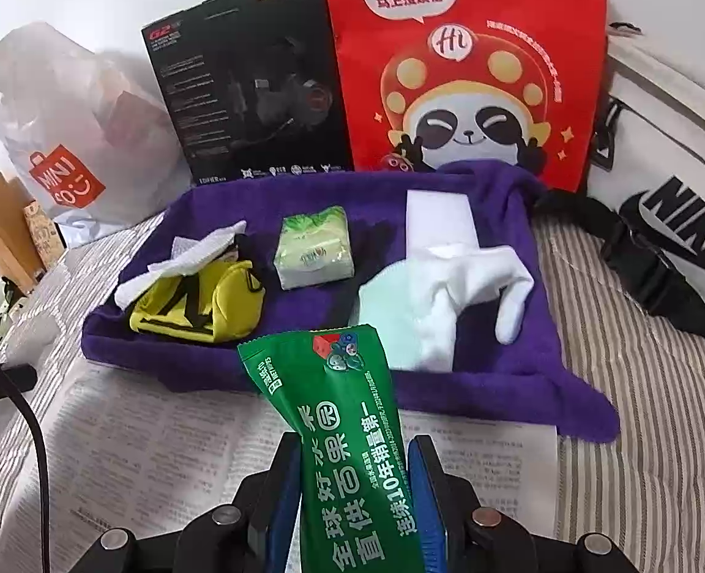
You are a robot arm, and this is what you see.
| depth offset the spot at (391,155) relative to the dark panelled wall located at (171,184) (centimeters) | No dark panelled wall in this image. |
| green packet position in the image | (349,484) |
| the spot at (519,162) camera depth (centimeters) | 31.2 |
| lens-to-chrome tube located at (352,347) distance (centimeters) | Not visible. |
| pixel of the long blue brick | Long blue brick not found. |
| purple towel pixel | (472,403) |
